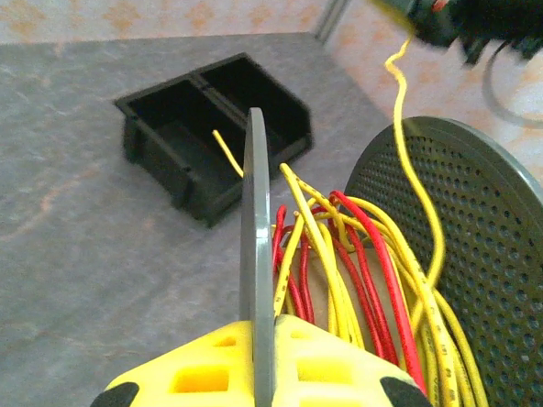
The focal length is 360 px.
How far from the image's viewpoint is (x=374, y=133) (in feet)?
2.36

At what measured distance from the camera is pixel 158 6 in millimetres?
596

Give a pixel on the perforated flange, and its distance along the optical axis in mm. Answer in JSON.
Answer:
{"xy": [490, 258], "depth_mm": 104}

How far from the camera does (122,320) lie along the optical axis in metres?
0.36

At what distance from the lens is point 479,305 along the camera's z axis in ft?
0.35

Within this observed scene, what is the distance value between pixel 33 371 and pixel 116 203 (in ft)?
0.62

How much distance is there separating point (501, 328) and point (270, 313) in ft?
0.23

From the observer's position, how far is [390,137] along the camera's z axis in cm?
16.0

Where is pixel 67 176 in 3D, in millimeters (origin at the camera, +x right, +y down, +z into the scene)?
(-244, -32, 424)

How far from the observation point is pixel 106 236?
15.82 inches

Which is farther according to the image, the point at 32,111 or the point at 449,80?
the point at 449,80

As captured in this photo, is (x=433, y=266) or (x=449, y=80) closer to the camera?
(x=433, y=266)

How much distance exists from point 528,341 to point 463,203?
43mm

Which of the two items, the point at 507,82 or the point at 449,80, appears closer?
the point at 507,82

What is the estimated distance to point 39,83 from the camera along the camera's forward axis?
1.586ft

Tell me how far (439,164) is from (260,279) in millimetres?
90

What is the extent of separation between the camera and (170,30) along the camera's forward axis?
2.109 ft

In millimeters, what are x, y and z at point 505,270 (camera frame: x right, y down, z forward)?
(63, 18, 98)
